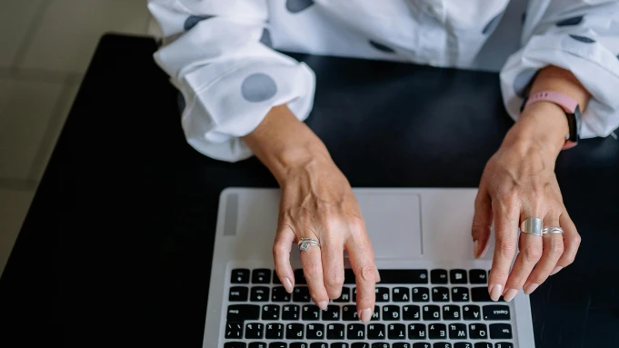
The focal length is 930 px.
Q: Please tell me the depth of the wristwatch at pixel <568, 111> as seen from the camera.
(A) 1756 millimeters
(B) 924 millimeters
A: (B) 924 millimeters
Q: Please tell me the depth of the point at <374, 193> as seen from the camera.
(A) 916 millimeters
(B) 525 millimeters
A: (A) 916 millimeters
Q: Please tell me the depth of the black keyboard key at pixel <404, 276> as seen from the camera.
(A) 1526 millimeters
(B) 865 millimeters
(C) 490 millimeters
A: (B) 865 millimeters
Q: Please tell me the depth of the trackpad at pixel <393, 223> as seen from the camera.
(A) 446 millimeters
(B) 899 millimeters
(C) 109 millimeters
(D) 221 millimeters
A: (B) 899 millimeters
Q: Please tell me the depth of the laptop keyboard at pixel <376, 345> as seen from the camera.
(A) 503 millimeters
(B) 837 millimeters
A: (B) 837 millimeters
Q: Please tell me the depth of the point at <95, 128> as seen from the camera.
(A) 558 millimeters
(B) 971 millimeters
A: (B) 971 millimeters
